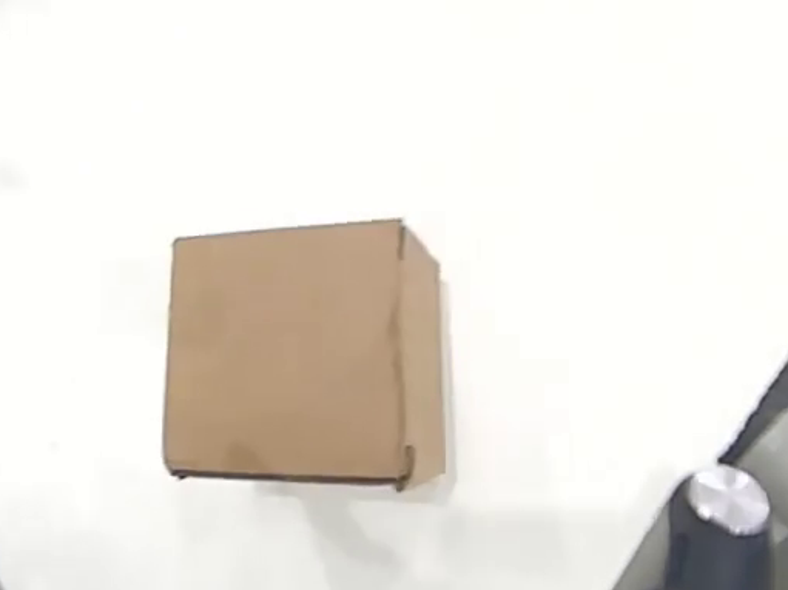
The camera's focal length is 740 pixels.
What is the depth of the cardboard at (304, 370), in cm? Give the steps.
Actual size ≈ 7.9 cm
Opposite edges: (304, 228), (304, 479)
Size in pixels = 479 − 228 = 251 px
Distance = focal length × actual size / size in pixels = 740 × 7.9 / 251 = 23.3 cm
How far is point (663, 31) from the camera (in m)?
0.30
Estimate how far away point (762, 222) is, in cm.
27.9
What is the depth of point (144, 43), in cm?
37.4
